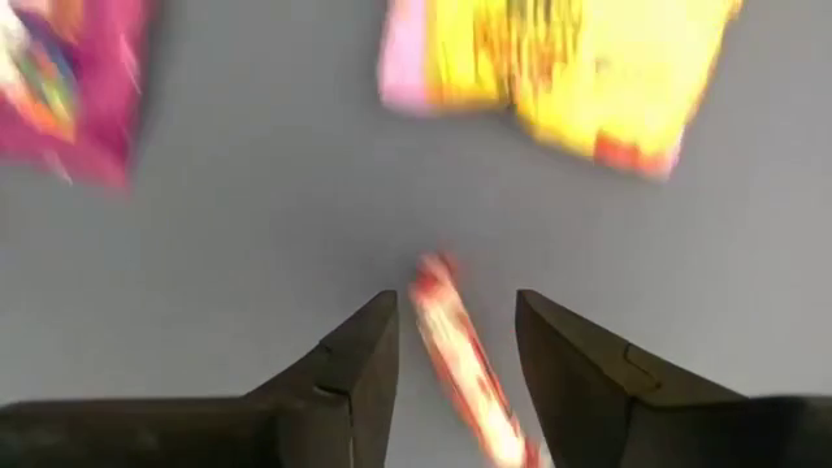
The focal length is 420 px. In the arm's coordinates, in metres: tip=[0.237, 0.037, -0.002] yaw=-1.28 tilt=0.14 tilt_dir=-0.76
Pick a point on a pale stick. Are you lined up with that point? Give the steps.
Pale stick: pixel (464, 364)
Spot straight below the gripper: (453, 295)
Offset right in the picture ≈ 0.003 m
Offset up in the picture ≈ -0.020 m
Picture right, in the arm's axes = (cos(yaw), sin(yaw)) = (cos(-1.28), sin(-1.28)) = (0.287, -0.958)
Picture up, in the arm's axes = (-sin(yaw), cos(yaw)) = (0.958, 0.287)
Move = offset right * picture right + offset up * picture up = 0.003 * (0.287, -0.958) + (-0.020) * (0.958, 0.287) = (-0.018, -0.009) m
Target = tip + move = (0.237, 0.037) + (-0.018, -0.009) = (0.219, 0.028) m
Distance to move = sqrt((-0.018)^2 + (-0.009)^2) = 0.02012 m
Lined up (within 0.02 m)? 0.02012 >= 0.02, so no
